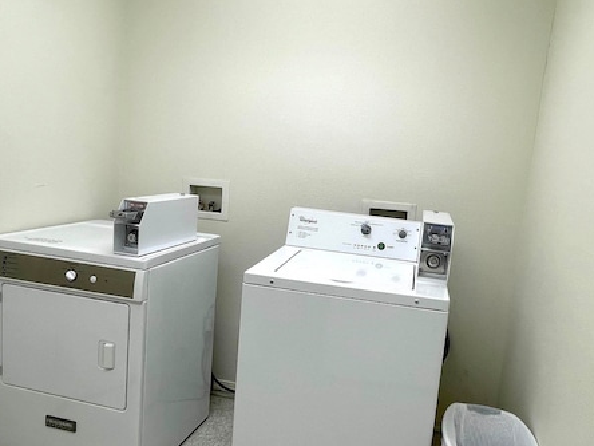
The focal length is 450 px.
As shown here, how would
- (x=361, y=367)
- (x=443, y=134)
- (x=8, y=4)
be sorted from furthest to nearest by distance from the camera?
(x=443, y=134)
(x=8, y=4)
(x=361, y=367)

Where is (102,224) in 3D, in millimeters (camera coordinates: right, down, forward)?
(-931, 9, 2261)

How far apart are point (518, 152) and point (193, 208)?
1507mm

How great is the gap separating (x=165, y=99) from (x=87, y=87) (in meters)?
0.36

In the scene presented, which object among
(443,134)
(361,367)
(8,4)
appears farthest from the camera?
(443,134)

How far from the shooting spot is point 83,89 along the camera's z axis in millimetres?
2223

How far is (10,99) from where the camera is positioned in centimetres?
185

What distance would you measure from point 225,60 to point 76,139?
80 centimetres

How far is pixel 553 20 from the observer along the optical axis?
1941mm

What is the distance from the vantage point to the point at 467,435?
1561 mm

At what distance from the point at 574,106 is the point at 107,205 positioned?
7.25ft

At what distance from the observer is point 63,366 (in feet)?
5.83

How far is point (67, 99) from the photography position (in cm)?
214

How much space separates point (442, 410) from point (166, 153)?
1967 millimetres

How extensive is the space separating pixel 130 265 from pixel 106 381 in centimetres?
46

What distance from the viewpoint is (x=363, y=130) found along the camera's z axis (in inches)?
86.9

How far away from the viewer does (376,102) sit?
218 centimetres

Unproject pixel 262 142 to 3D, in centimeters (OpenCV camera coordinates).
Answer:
(-17, -41, 233)

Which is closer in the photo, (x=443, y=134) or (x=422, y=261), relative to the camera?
(x=422, y=261)

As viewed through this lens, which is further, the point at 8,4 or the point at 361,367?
the point at 8,4

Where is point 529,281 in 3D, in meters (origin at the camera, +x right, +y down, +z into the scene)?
(0.96, 0.24, 1.79)

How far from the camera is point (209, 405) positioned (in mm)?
2340

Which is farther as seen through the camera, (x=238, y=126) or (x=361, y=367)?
(x=238, y=126)
